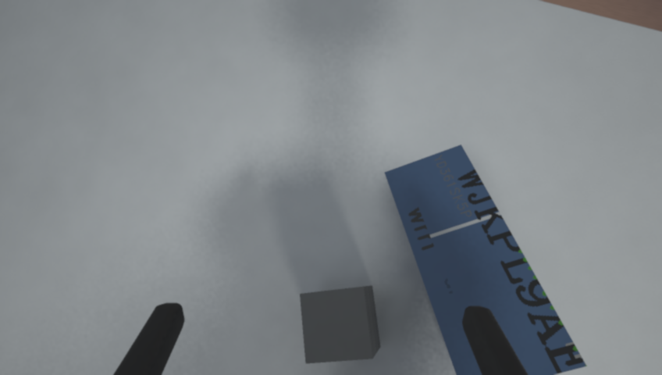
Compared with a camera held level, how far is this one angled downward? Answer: 71°
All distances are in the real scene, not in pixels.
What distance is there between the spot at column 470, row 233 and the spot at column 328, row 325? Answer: 8.4 cm
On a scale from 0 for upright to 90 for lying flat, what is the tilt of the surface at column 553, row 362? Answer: 67°
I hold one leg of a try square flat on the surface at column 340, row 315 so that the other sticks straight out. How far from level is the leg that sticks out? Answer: 90°
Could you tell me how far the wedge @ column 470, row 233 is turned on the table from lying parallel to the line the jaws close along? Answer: 72°
